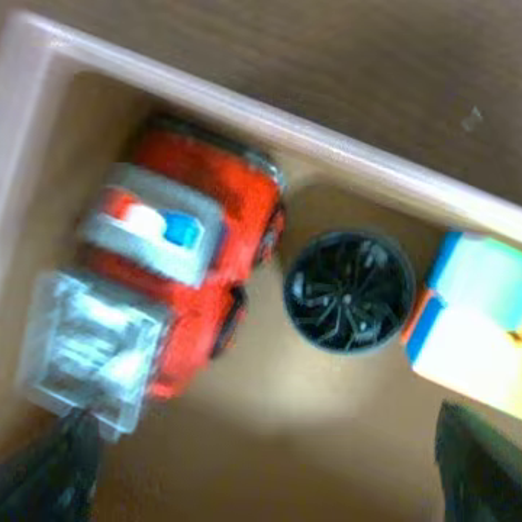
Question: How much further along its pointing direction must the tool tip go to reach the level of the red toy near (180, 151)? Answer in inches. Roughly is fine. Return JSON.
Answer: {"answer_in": 4}

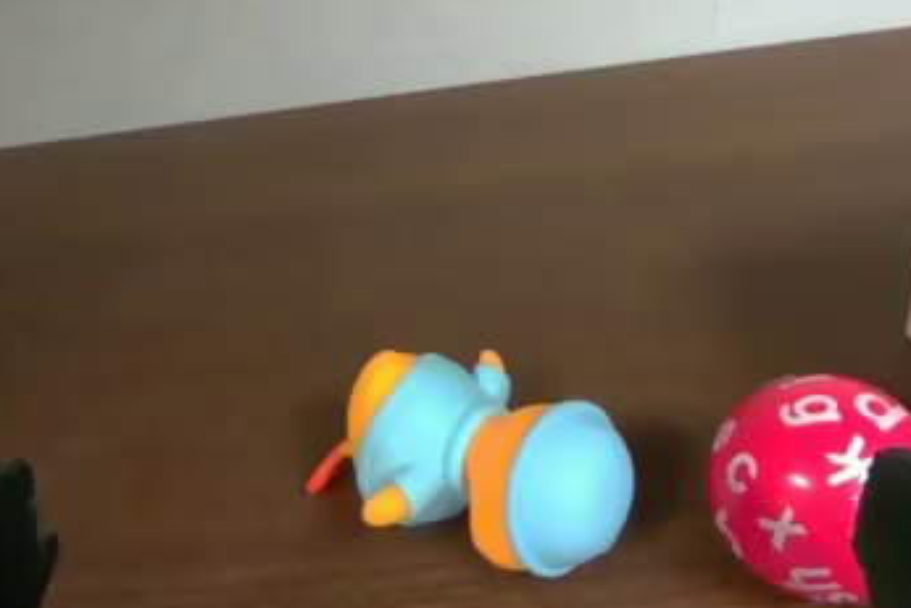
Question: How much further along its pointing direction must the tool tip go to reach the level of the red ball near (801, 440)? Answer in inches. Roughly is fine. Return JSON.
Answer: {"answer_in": 4}

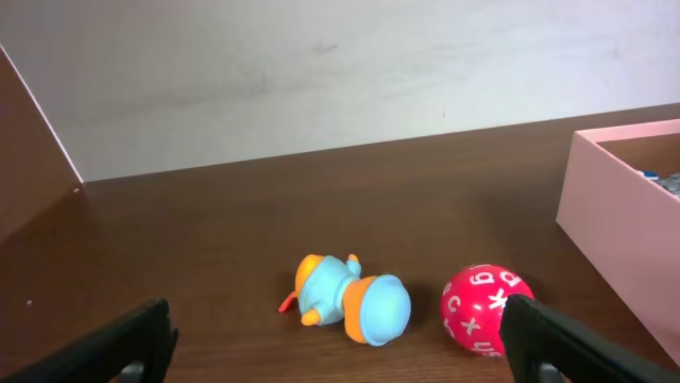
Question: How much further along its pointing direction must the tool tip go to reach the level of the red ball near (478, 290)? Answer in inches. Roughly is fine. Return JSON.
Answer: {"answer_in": 4}

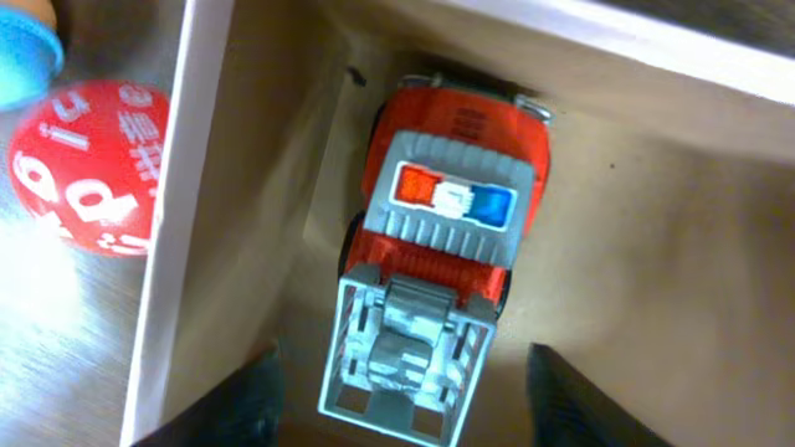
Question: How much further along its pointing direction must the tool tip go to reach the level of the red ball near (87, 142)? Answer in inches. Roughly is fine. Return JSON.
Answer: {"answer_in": 2}

